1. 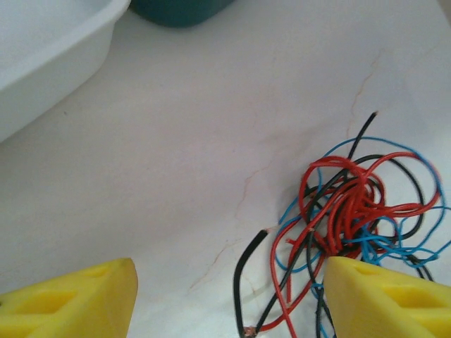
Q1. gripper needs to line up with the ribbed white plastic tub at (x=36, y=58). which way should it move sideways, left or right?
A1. left

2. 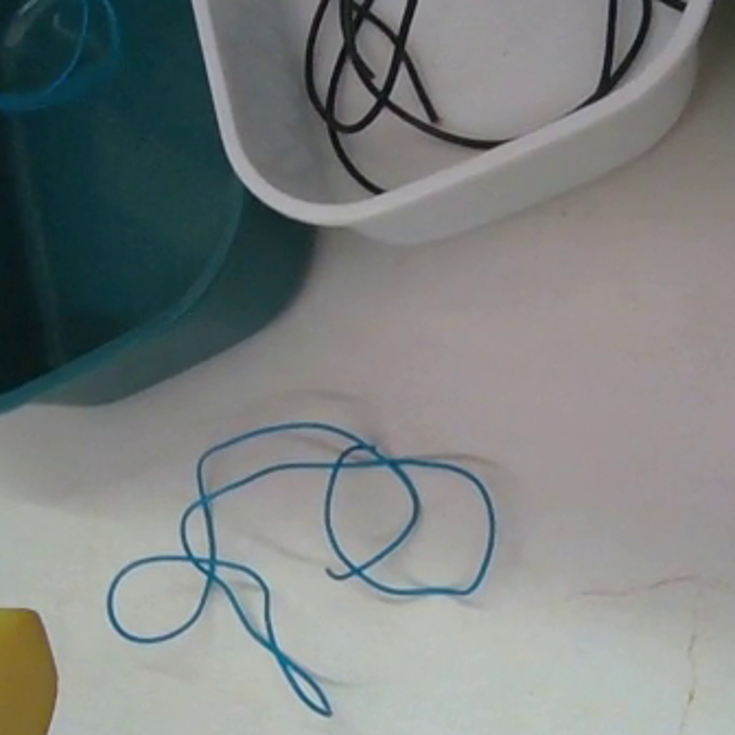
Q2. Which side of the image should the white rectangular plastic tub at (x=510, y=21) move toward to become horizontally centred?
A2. left

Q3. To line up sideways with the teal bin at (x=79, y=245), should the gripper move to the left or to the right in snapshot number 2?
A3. left

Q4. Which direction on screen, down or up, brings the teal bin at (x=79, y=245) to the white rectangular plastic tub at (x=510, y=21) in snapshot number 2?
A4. up

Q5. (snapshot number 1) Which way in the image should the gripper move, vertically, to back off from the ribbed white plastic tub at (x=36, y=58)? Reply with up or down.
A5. down

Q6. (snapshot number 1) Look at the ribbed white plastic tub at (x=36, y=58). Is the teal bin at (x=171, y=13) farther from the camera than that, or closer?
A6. farther

